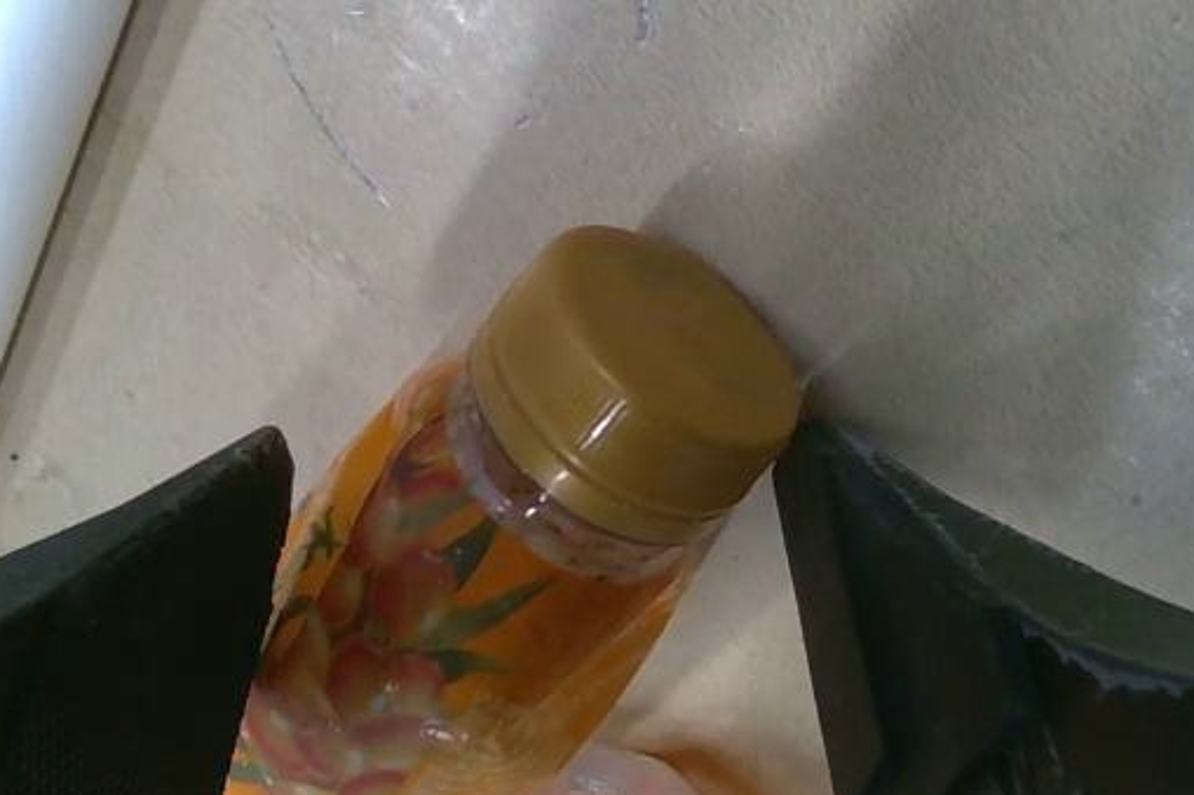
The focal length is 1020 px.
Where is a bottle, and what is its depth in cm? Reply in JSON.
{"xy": [517, 510], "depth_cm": 12.0}
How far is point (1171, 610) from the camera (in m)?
0.081
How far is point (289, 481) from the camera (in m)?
0.145
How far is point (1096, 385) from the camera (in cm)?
13.7
